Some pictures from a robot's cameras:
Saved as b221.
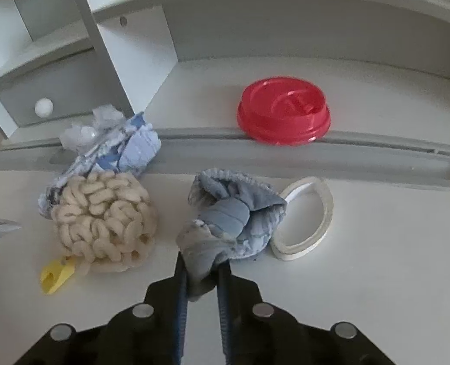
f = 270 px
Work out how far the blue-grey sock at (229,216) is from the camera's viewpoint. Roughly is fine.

Approx. 13 cm.

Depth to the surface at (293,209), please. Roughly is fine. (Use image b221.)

Approx. 17 cm.

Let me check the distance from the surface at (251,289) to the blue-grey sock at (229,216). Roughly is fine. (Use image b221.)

Approx. 4 cm.

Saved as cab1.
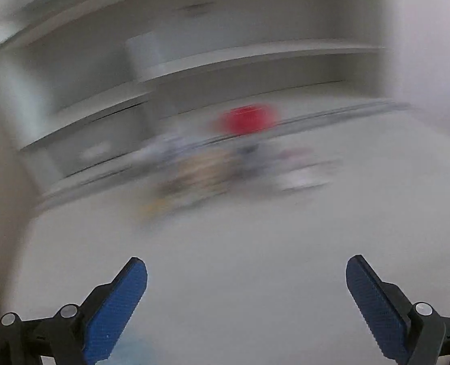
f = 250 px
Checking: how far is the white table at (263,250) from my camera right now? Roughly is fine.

Approx. 23 cm.

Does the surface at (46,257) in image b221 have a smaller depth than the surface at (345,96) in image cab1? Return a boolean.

True

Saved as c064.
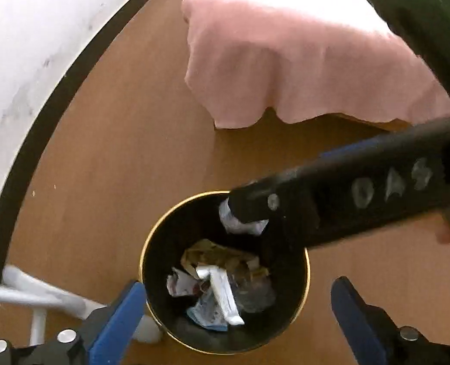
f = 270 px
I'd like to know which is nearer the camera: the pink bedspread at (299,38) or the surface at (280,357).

The pink bedspread at (299,38).

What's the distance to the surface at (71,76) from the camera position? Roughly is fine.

Approx. 84 cm.

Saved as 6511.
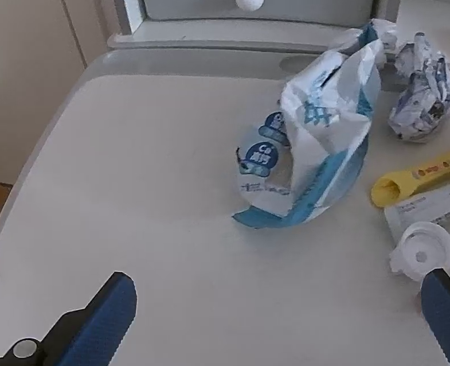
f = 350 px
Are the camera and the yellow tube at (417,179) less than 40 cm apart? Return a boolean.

True

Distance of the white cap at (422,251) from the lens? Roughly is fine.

Approx. 16 cm.

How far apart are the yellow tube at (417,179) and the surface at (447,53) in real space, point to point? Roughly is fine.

Approx. 18 cm.

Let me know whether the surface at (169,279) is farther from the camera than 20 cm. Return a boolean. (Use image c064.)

True

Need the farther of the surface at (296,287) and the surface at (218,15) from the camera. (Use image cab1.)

The surface at (218,15).

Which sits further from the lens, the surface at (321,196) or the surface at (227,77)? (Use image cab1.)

The surface at (227,77).

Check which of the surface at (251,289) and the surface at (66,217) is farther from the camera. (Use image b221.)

The surface at (66,217).

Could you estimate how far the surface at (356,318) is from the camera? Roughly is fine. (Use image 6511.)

Approx. 16 cm.

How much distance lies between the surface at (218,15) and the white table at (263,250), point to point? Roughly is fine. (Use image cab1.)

Approx. 47 cm.

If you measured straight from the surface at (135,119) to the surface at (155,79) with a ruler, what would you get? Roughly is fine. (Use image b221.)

Approx. 10 cm.

